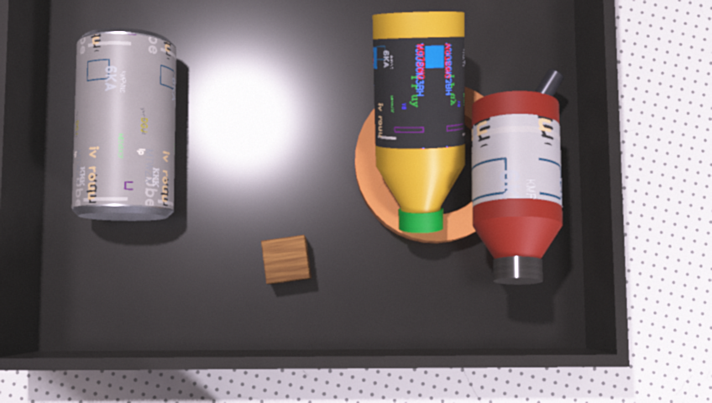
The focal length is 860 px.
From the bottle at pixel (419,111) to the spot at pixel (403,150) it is 2.7 centimetres.
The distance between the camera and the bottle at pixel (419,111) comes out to 53.2 centimetres.
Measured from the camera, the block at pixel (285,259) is 58.1 centimetres away.
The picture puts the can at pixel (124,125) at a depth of 55.4 centimetres.
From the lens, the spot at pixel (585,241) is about 60.3 centimetres away.
